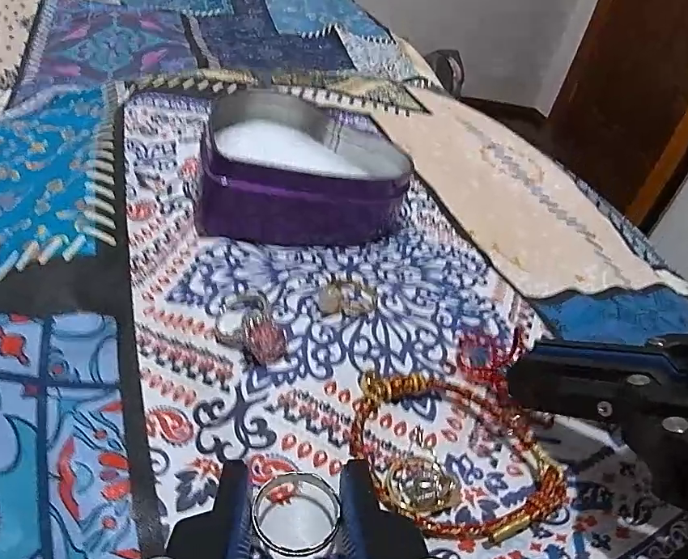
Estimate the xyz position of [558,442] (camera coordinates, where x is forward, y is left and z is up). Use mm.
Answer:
(149, -73, -52)

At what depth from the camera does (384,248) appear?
8.84 inches

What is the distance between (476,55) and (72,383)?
2.053 metres

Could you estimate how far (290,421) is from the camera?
0.142 m

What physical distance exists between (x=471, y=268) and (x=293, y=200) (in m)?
0.089

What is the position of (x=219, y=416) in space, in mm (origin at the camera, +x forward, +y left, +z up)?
(143, 37, -41)

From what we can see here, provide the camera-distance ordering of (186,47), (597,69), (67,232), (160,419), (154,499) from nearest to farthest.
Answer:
(154,499)
(160,419)
(67,232)
(186,47)
(597,69)

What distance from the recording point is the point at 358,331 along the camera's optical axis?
174mm

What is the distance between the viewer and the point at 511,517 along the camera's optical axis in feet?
0.416

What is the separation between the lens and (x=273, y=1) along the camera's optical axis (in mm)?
680

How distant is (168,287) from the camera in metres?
0.180

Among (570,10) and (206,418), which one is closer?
(206,418)

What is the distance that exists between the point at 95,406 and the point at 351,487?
0.087m

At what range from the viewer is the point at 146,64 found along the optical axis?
46.5 cm

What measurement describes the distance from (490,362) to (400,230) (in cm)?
9.2

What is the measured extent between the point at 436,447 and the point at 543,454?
0.037 m

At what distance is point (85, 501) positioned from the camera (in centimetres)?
11.3

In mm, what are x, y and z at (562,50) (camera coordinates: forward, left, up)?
(1920, -985, 1053)

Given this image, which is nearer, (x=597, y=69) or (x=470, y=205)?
(x=470, y=205)

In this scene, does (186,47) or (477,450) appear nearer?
(477,450)

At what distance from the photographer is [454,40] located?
69.08 inches

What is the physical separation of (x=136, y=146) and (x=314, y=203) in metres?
0.113

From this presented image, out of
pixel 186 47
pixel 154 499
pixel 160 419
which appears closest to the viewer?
pixel 154 499
